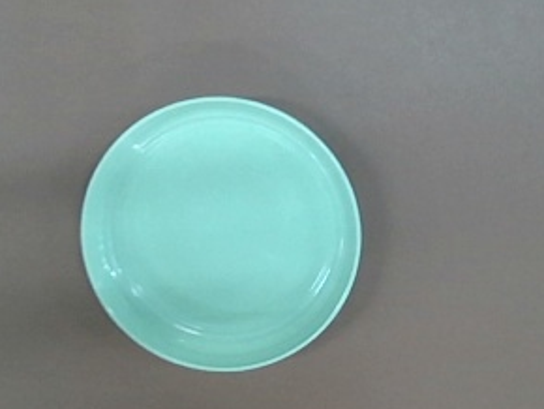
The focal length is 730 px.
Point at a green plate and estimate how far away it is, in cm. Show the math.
Location: (218, 222)
Endpoints: (81, 234), (361, 234)
Span in pixels = 361 - 81 = 280 px
True span: about 19.8 cm
Depth = focal length * true span / span in pixels = 730 * 19.8 / 280 = 51.6 cm
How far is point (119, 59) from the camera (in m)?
0.517
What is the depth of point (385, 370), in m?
0.554
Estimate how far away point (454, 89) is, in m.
0.513
